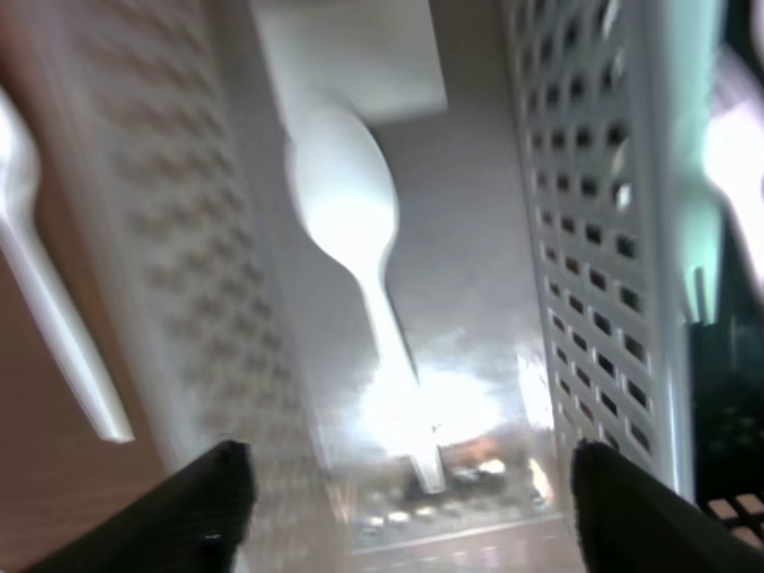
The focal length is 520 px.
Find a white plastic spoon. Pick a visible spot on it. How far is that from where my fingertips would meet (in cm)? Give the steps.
Where the fingertips would meet: at (401, 470), depth ≈ 9.5 cm
White plastic spoon: at (341, 177), depth ≈ 19.5 cm
Forward = object depth - fingertip depth = 19.5 - 9.5 = 10.0 cm
Right of the fingertips ≈ -2.4 cm
Down from the fingertips ≈ -7.5 cm
Distance = √(forward² + right² + down²) = √(10.0² + (-2.4)² + (-7.5)²) = 12.7 cm
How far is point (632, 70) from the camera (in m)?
0.11
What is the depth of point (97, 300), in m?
0.21
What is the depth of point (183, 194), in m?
0.15
